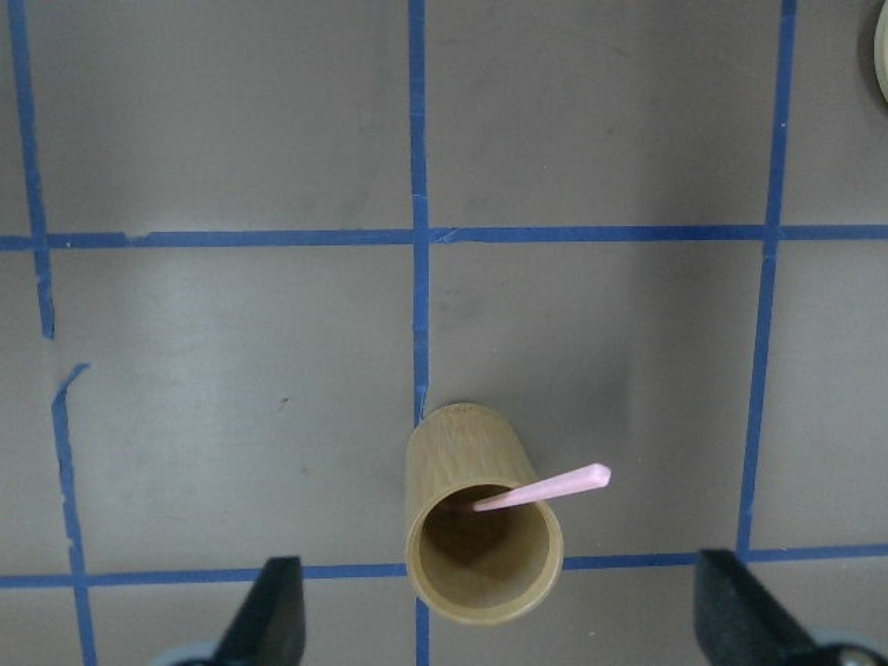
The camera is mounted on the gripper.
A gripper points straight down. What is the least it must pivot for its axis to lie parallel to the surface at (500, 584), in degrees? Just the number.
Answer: 1
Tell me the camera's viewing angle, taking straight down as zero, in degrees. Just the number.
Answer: 12
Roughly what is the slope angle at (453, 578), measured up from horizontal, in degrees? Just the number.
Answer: 90
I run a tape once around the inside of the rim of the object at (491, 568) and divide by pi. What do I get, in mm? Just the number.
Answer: 76
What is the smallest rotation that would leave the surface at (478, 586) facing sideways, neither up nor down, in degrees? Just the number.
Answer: 0
